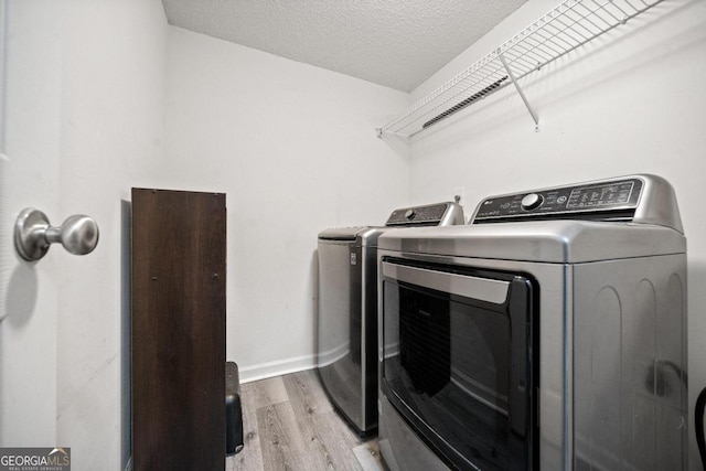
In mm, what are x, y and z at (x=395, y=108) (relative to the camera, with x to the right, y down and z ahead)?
(366, -1094, 2279)

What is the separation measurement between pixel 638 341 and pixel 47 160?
1221mm

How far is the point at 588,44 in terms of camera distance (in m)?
1.15

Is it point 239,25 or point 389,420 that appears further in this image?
point 239,25

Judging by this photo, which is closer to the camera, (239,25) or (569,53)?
(569,53)

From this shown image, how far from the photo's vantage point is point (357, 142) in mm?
2125

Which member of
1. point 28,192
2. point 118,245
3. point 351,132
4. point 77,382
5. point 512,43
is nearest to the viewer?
point 28,192

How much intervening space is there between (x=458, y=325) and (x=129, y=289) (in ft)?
4.02

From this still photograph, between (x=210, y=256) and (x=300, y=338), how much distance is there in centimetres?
108

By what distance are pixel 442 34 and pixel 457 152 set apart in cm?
71

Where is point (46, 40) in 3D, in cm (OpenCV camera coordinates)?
(-47, -30, 41)

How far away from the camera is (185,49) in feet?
5.30

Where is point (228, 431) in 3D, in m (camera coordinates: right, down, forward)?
(-0.55, 0.87, 1.17)

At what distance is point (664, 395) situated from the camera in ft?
2.31

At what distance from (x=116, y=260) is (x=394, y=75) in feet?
6.92

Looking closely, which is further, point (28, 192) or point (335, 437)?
point (335, 437)

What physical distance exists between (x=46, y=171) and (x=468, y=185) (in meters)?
1.83

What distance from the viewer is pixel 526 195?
104 cm

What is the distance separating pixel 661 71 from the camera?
95cm

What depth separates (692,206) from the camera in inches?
34.5

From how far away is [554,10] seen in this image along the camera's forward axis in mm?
971

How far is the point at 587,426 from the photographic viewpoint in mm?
532

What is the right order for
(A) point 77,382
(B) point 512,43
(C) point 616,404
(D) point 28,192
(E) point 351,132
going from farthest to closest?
(E) point 351,132
(B) point 512,43
(A) point 77,382
(C) point 616,404
(D) point 28,192
